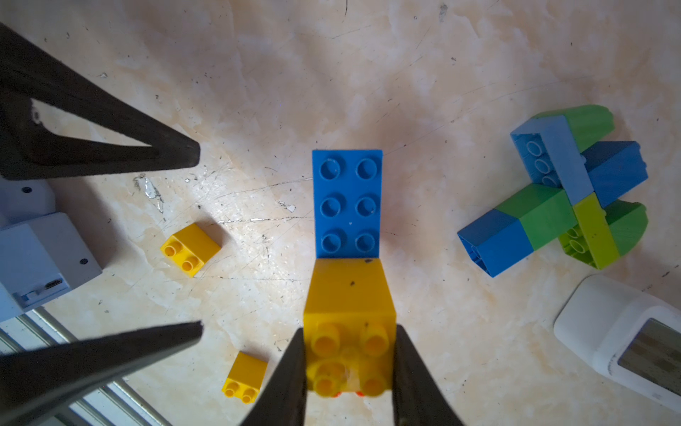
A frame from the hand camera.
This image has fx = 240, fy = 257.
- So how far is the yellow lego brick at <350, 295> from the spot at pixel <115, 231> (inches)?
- Roughly 9.3 inches.
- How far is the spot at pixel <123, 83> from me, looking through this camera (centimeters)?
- The camera is 18.2 centimeters from the spot at pixel <123, 83>.
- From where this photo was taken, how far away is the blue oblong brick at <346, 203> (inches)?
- Looks like 4.3 inches.
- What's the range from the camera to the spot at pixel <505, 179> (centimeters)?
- It's roughly 21.1 centimeters from the lens.
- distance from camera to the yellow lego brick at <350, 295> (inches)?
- Close to 3.5 inches.
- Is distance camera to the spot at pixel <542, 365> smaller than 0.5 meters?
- Yes
